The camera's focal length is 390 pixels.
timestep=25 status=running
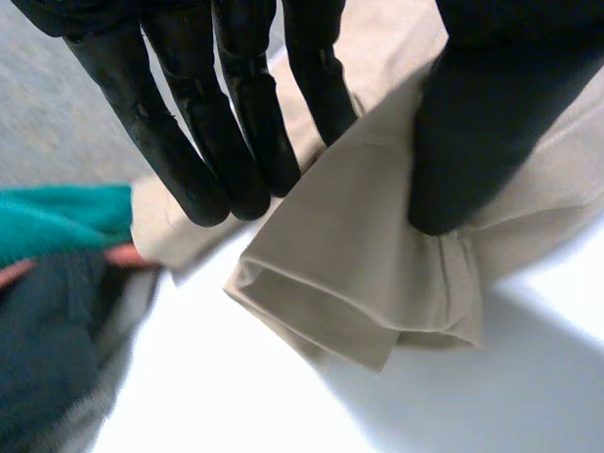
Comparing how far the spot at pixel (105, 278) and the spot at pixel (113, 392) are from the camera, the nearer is the spot at pixel (113, 392).
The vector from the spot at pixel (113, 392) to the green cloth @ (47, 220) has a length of 0.14 m.
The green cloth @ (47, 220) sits 0.28 m from the camera.
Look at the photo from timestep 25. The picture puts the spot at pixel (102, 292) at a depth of 0.30 m.
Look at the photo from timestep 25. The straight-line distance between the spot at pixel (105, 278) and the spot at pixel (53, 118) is 0.33 m.
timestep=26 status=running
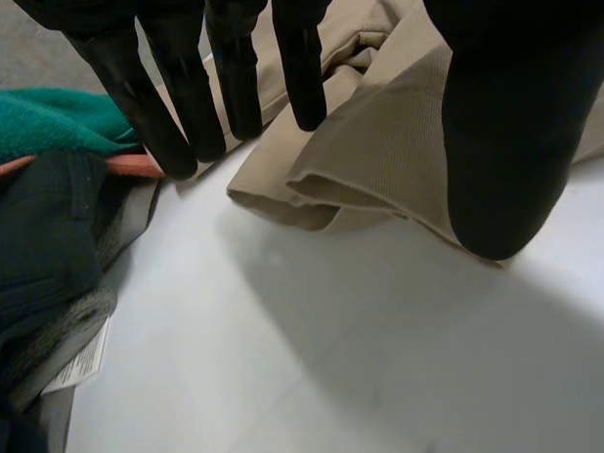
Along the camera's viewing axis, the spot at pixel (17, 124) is 0.26 m out.
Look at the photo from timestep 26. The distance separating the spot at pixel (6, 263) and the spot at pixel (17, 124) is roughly 0.10 m.
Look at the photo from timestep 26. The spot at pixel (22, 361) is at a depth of 0.23 m.
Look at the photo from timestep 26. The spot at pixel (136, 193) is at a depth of 0.32 m.
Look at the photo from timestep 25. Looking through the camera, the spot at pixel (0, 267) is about 0.26 m away.
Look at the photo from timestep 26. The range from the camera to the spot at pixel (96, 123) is 0.32 m.
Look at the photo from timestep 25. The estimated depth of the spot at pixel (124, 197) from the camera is 0.36 m.
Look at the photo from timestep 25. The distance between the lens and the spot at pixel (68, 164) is 0.54 m.
